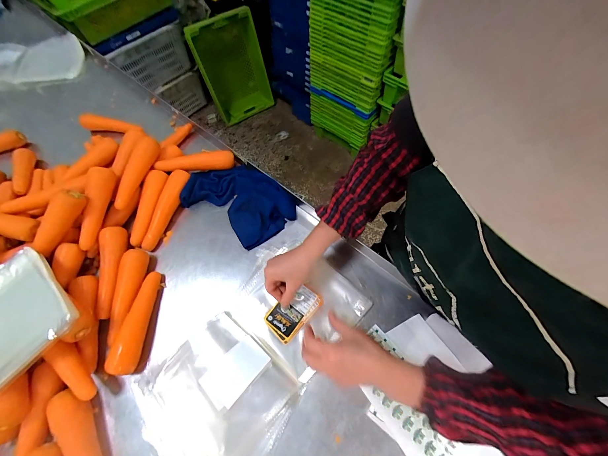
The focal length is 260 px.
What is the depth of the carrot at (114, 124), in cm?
76.9
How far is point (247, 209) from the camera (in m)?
0.61
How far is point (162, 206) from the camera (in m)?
0.60
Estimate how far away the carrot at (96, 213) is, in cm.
56.6
